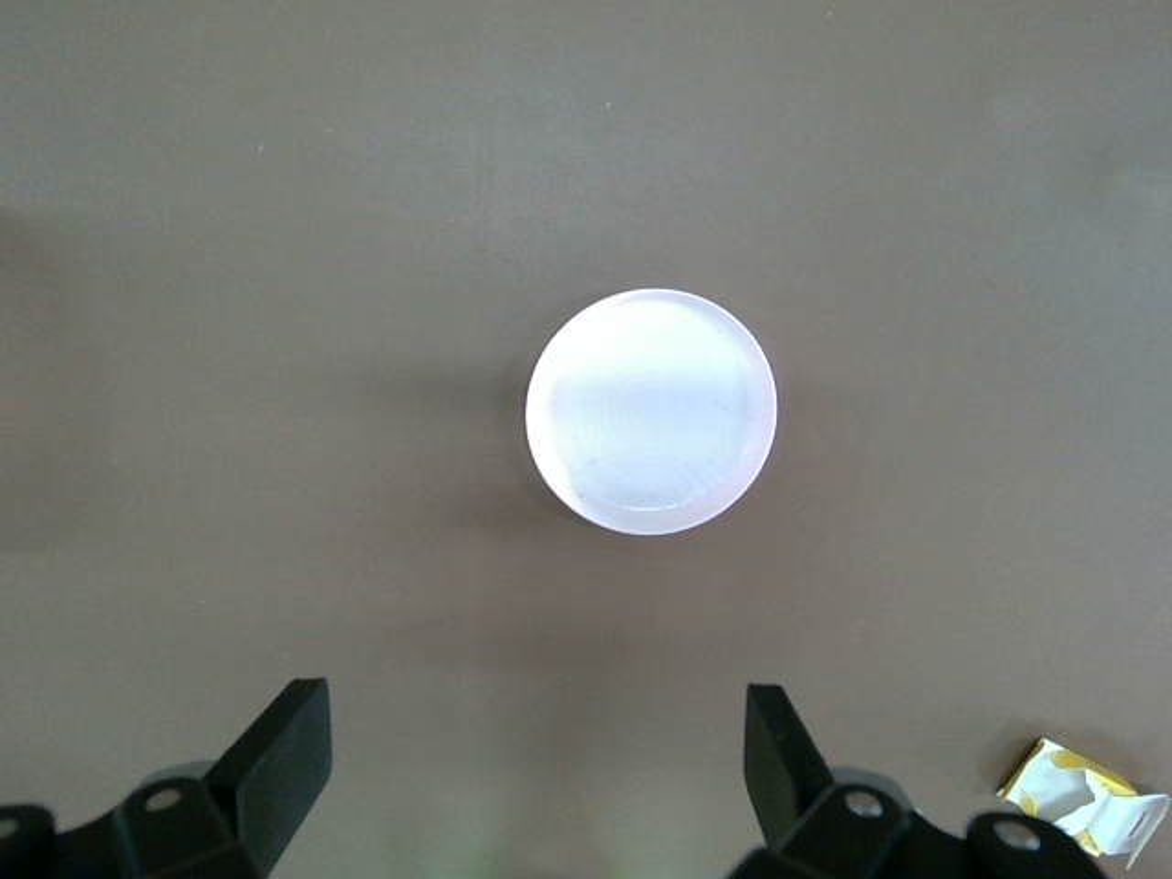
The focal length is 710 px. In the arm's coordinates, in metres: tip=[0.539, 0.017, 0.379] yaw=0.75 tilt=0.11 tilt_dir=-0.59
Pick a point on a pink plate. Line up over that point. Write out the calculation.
Pink plate: pixel (651, 411)
Where the gripper would land: (558, 412)
Error right in the picture ≈ 0.069 m
Error up in the picture ≈ 0.000 m
Picture right, in the arm's axes = (cos(yaw), sin(yaw)) = (cos(0.75), sin(0.75)) = (0.732, 0.682)
Picture up, in the arm's axes = (-sin(yaw), cos(yaw)) = (-0.682, 0.732)
Move = error right × picture right + error up × picture up = 0.069 × (0.732, 0.682) + 0.000 × (-0.682, 0.732) = (0.051, 0.047) m
Target = tip + move = (0.539, 0.017) + (0.051, 0.047) = (0.590, 0.064) m
Length of the move = √(0.051² + 0.047²) = 0.069 m
Lined up to begin with (within 0.02 m)? 0.069 ≥ 0.02, so no
